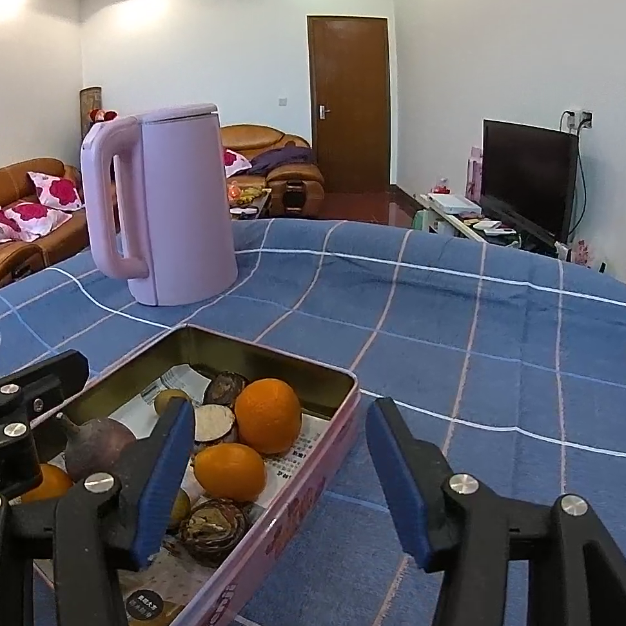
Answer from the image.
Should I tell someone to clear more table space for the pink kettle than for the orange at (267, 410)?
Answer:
yes
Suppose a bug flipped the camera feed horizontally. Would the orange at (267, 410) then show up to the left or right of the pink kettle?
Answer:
left
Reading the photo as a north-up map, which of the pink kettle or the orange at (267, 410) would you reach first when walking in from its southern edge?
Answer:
the orange
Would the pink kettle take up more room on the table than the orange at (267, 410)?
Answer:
yes
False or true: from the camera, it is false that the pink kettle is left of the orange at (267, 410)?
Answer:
false
